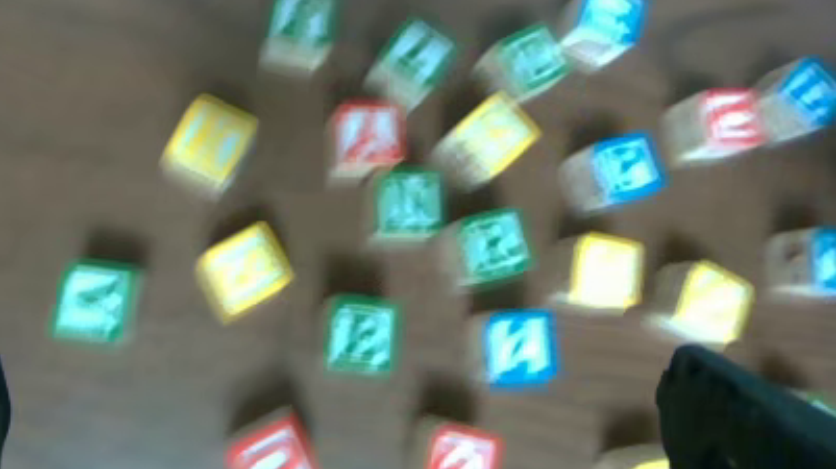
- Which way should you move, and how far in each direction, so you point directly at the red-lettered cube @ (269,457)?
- left: 2.4cm; down: 16.6cm
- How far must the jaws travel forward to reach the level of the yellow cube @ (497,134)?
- 22.7cm
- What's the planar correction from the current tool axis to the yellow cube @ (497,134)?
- right: 8.2cm; down: 6.7cm
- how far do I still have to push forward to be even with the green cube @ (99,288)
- 16.0cm
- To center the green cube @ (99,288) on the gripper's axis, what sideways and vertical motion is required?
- left: 9.7cm; down: 10.8cm
